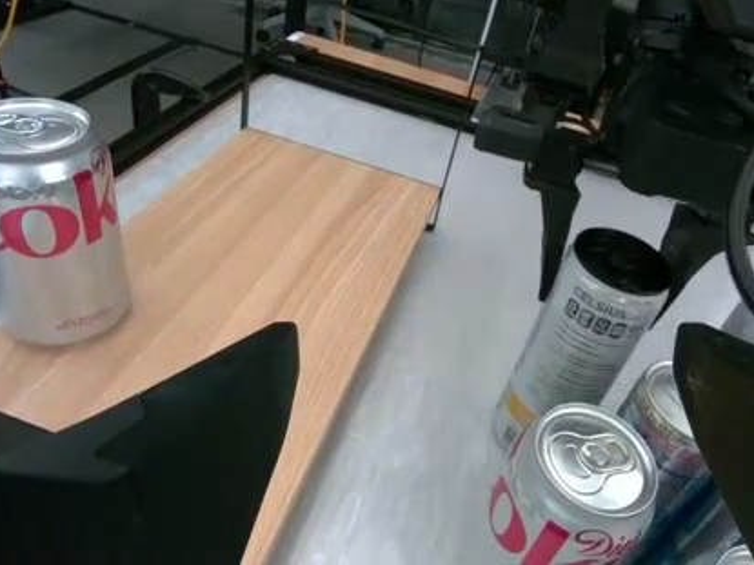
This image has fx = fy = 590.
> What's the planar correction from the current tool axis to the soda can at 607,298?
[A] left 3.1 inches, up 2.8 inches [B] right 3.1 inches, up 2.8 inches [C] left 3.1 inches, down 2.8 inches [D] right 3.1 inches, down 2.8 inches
D
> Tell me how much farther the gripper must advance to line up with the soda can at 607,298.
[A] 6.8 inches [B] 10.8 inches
A
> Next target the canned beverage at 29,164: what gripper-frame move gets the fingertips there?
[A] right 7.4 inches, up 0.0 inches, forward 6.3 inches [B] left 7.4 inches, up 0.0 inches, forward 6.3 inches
B
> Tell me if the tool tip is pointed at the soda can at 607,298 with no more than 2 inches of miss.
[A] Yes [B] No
B
